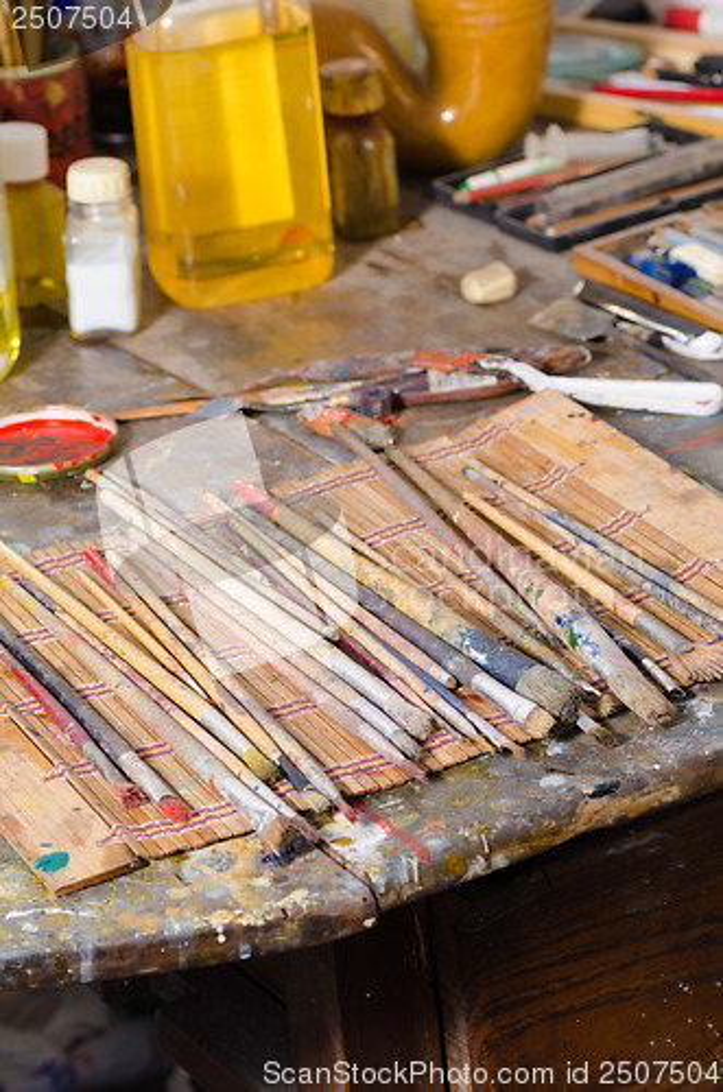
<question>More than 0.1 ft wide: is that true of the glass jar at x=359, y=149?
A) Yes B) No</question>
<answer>A) Yes</answer>
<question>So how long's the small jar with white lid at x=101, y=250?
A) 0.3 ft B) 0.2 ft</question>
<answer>A) 0.3 ft</answer>
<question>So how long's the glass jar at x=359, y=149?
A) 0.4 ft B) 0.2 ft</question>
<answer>A) 0.4 ft</answer>
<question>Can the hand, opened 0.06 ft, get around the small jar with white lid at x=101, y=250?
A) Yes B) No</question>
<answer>B) No</answer>
